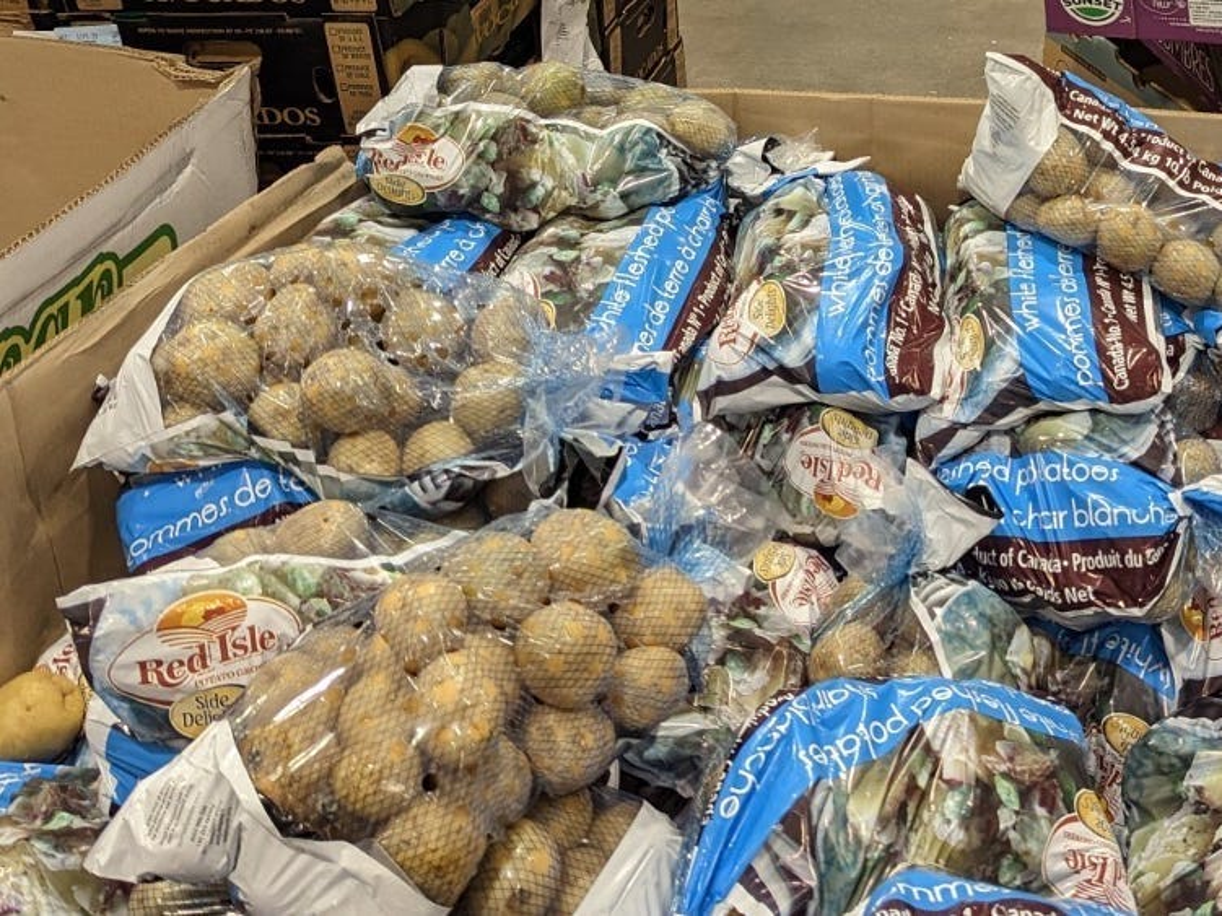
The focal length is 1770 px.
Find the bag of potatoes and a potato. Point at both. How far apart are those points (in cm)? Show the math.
Bag of potatoes: at (350, 378), depth ≈ 135.2 cm
Potato: at (458, 710), depth ≈ 109.1 cm
Difference in the image plane ≈ 24.1 cm
Depth difference = 135.2 - 109.1 = 26.1 cm
Total distance = √(difference in the image plane² + depth difference²) = √(24.1² + 26.1²) = 35.5 cm
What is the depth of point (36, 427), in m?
1.430
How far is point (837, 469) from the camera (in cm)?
144.1
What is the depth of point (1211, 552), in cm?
137.5
